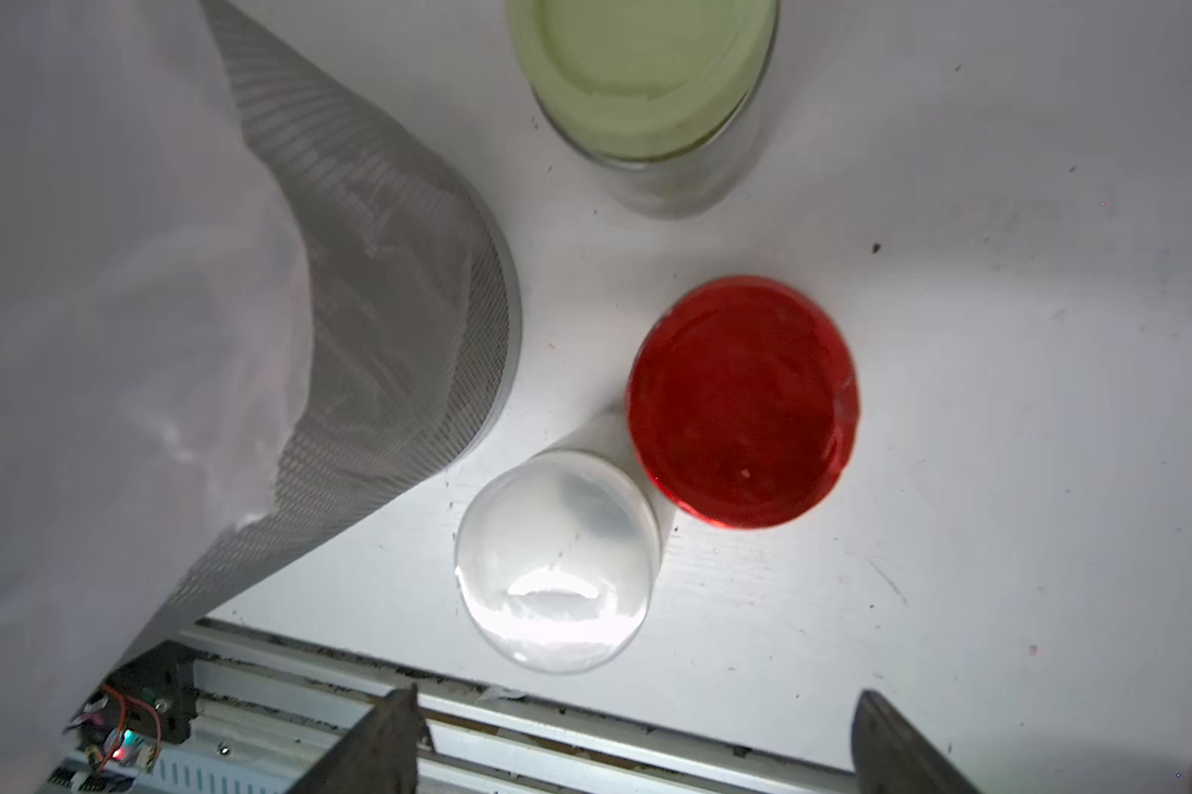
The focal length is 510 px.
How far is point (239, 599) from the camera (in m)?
0.34
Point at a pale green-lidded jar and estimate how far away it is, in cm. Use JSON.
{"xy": [644, 60], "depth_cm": 15.3}
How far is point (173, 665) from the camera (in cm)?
35.3
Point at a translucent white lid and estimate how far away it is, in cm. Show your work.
Position in the image: (559, 549)
Opposite edges: (511, 470), (612, 656)
Size in the image = √((612 − 511)² + (656 − 470)²) = 212 px
Physical size ≈ 6.0 cm
Depth = focal length × physical size / size in the image = 510 × 6.0 / 212 = 14.4 cm
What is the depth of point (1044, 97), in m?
0.22
